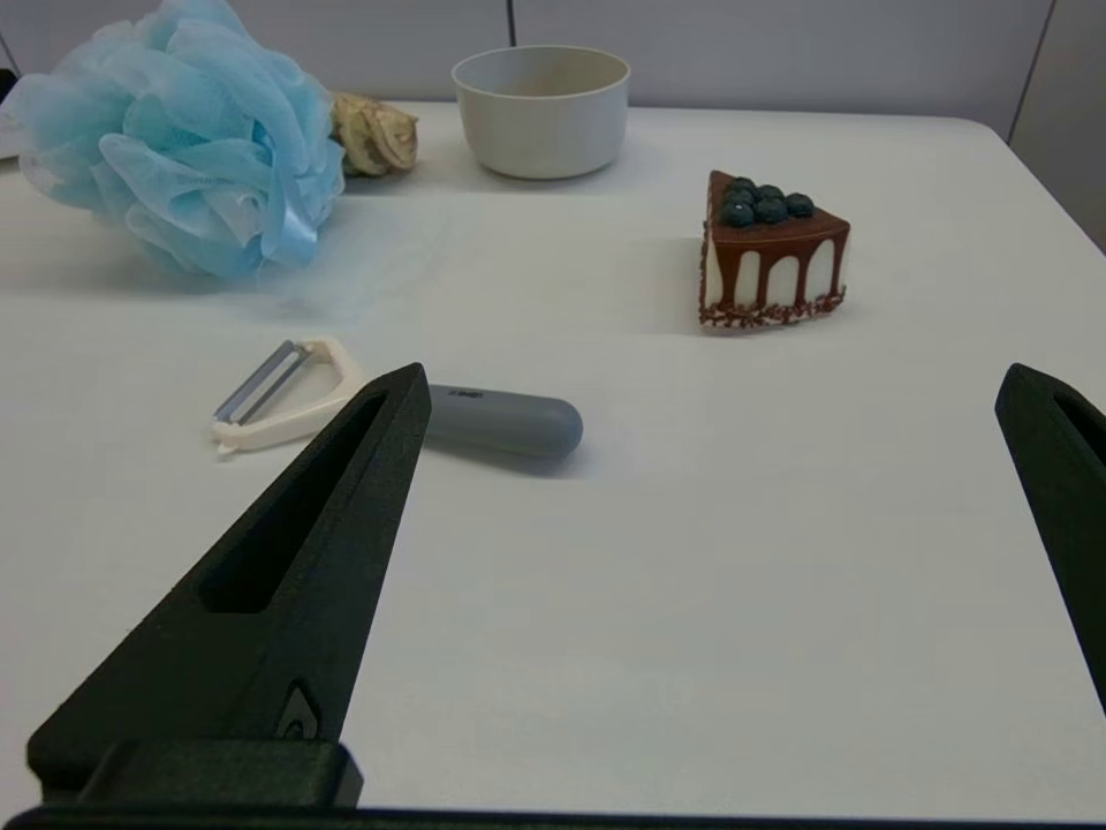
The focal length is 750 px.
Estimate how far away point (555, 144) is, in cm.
46.7
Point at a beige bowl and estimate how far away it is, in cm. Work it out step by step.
Location: (540, 140)
Opposite edges: (460, 112), (626, 112)
Size in the image = 626 - 460 = 166 px
True size ≈ 10.6 cm
Depth = focal length * true size / size in the image = 750 * 10.6 / 166 = 47.9 cm
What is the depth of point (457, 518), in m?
0.272
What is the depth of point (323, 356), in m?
0.343
